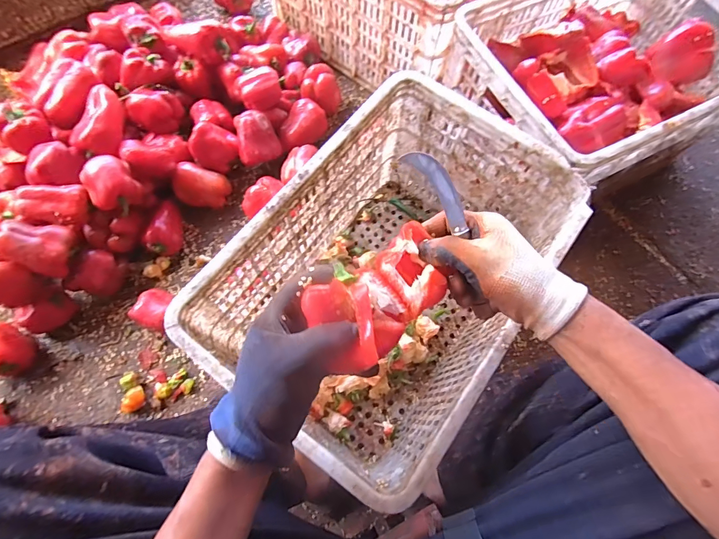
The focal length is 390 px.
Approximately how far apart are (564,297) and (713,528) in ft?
0.640

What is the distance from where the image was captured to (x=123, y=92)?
80.7 centimetres

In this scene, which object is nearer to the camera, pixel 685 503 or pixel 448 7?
pixel 685 503

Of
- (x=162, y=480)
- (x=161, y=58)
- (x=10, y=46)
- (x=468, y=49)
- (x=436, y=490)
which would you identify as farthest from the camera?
(x=10, y=46)

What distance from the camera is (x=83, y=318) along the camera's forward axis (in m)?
0.779

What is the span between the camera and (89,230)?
0.734 metres

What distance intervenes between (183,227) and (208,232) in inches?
2.34

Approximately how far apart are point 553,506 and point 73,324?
34.27 inches

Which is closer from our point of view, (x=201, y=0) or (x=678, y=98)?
(x=678, y=98)

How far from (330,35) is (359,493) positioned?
3.017 feet

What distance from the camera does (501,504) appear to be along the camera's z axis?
1.206 feet

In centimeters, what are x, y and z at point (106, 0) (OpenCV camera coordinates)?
(-67.2, -71.6, 103.2)

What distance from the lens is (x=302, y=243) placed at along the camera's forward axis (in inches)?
26.13

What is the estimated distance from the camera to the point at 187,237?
813 millimetres

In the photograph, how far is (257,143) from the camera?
0.778 meters

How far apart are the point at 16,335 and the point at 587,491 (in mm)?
960

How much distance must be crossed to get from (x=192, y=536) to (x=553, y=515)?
11.89 inches

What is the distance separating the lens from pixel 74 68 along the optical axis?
29.99 inches

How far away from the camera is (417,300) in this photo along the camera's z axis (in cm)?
36.3

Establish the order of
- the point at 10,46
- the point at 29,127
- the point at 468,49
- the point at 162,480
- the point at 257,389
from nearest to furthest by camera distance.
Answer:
the point at 257,389, the point at 162,480, the point at 468,49, the point at 29,127, the point at 10,46

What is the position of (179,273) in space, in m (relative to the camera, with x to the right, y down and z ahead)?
(-0.368, 0.008, 0.793)

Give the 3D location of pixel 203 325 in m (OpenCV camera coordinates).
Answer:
(-0.215, 0.077, 0.535)

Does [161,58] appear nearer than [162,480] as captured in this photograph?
No
